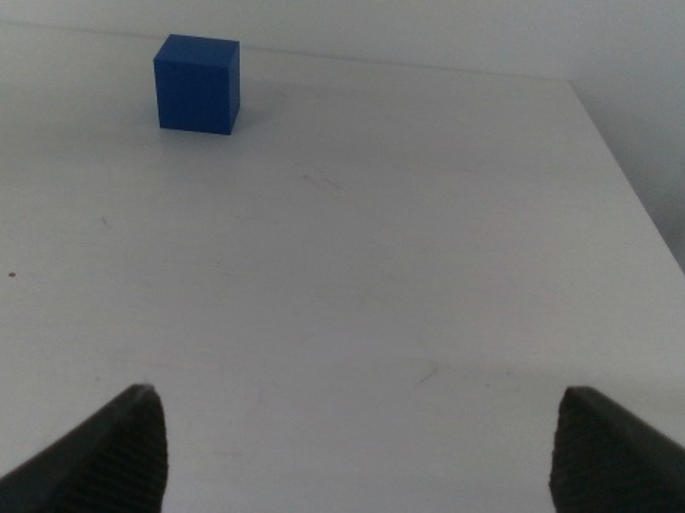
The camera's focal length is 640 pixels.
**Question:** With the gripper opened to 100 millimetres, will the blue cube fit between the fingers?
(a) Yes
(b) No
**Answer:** a

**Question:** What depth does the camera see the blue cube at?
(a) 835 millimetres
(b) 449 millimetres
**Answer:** b

